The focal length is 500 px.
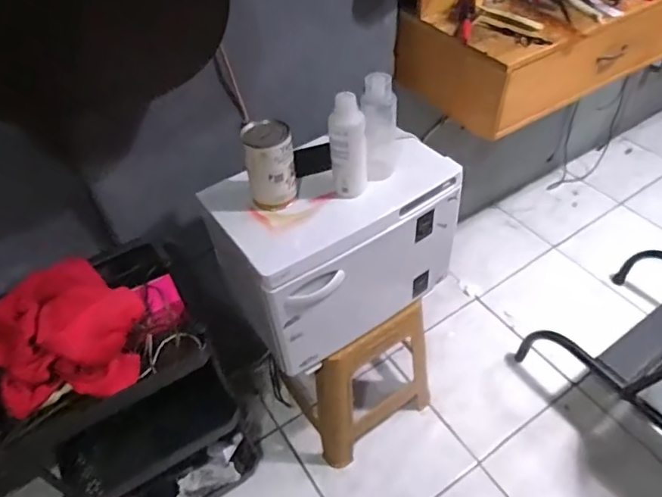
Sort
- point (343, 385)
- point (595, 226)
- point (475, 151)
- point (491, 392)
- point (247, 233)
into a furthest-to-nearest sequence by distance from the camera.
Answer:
point (595, 226), point (475, 151), point (491, 392), point (343, 385), point (247, 233)

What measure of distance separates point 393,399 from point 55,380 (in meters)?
0.847

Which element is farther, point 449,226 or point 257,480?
point 257,480

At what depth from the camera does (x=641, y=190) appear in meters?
1.982

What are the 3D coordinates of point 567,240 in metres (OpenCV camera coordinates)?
(0.896, -0.030, 1.876)

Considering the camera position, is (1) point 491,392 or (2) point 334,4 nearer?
(2) point 334,4

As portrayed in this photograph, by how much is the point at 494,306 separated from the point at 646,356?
0.468 metres

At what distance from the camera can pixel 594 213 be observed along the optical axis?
1951 millimetres

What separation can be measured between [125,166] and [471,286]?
1247mm

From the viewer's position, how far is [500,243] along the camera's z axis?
6.165 feet

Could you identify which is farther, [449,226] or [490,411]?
[490,411]

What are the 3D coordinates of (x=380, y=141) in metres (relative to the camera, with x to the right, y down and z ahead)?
(0.094, -0.202, 0.935)

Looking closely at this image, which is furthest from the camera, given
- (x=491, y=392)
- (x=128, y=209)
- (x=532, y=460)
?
(x=491, y=392)

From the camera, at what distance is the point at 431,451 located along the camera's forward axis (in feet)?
4.430

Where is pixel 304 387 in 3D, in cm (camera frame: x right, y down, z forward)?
(-7.3, 38.1, 136.1)

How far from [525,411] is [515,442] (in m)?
0.114

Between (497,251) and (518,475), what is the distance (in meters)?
0.820

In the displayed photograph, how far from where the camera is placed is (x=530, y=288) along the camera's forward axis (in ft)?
5.732

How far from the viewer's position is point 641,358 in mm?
1334

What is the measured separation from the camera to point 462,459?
1.333 metres

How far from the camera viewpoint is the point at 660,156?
212.1 centimetres

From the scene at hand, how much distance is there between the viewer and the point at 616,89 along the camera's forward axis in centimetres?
191.3

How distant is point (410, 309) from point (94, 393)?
0.656 m
